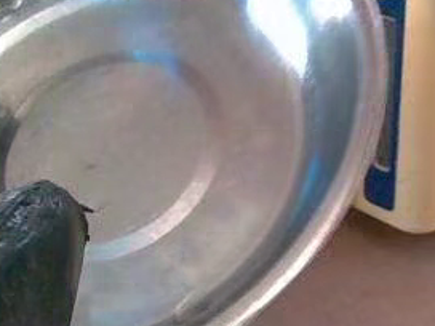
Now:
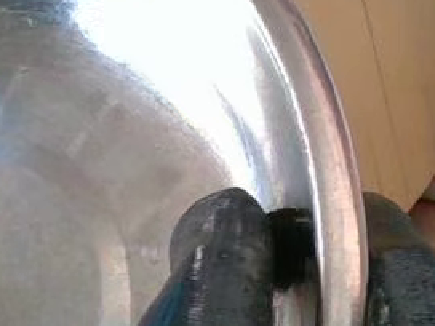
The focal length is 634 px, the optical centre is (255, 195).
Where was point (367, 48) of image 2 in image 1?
out of view
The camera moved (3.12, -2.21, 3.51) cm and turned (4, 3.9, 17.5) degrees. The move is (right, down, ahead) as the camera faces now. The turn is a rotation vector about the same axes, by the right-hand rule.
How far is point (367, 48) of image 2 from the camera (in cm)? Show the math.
In image 1: out of view, so can't triangulate
Estimated depth: about 26.5 cm
